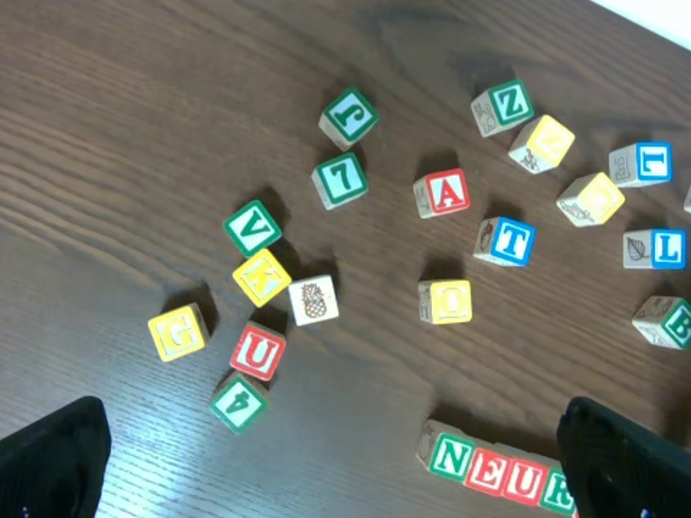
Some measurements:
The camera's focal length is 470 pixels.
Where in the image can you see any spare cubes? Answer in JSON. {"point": [444, 194]}
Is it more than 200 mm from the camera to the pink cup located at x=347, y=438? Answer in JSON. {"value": null}
